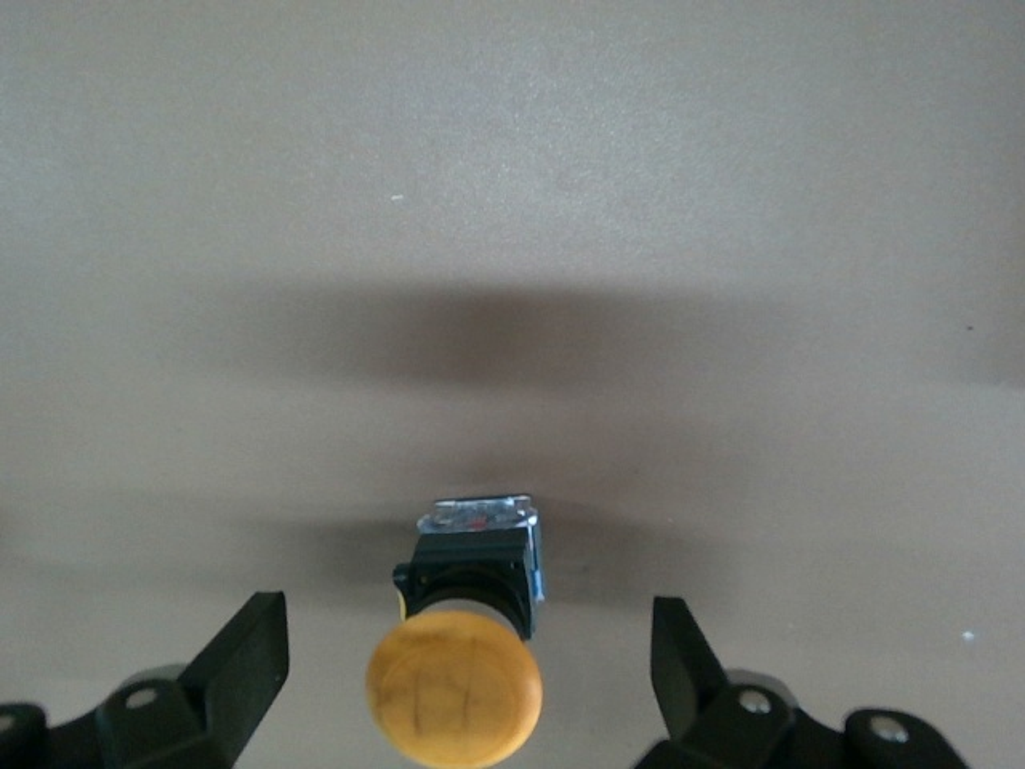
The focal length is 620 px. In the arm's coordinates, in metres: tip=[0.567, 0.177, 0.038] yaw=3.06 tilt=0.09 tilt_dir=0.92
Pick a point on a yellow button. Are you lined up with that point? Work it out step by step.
Yellow button: at (454, 681)
Where the gripper would land: (475, 612)
Error right in the picture ≈ -0.001 m
Error up in the picture ≈ 0.004 m
Picture right, in the arm's axes = (cos(yaw), sin(yaw)) = (cos(3.06), sin(3.06)) = (-0.997, 0.082)
Picture up, in the arm's axes = (-sin(yaw), cos(yaw)) = (-0.082, -0.997)
Move = error right · picture right + error up · picture up = -0.001 · (-0.997, 0.082) + 0.004 · (-0.082, -0.997) = (0.001, -0.004) m
Target = tip + move = (0.567, 0.177) + (0.001, -0.004) = (0.568, 0.173) m
Distance to move = √(0.001² + (-0.004)²) = 0.004 m
Lined up (within 0.02 m)? 0.004 < 0.02, so yes
